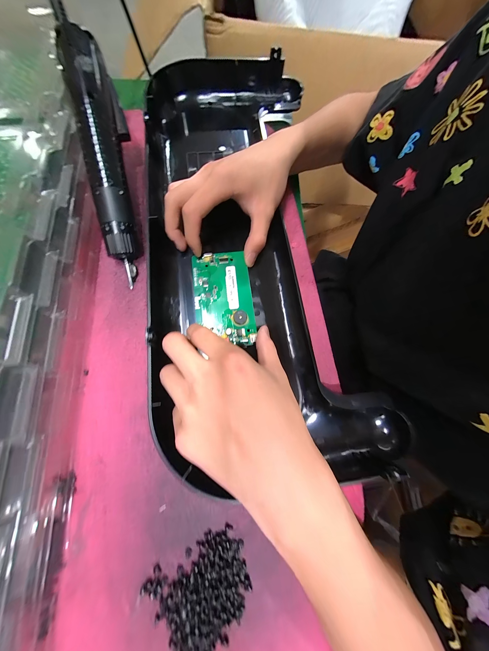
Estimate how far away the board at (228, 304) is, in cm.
21.6
